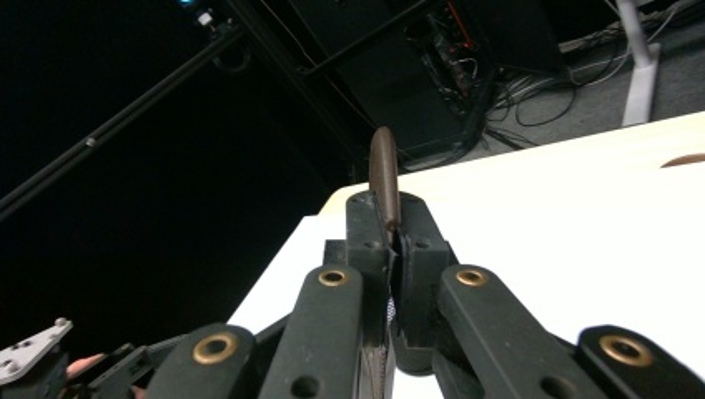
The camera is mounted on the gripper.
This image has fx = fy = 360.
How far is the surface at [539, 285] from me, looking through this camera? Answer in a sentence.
It's about 0.29 m away.
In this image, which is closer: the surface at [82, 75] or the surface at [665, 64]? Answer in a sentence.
I'd say the surface at [82, 75].
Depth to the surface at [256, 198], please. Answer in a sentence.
I'd say 1.44 m.
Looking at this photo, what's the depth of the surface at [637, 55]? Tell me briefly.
Roughly 1.32 m from the viewpoint.
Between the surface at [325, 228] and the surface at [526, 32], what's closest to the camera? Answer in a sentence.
The surface at [325, 228] is the nearer one.
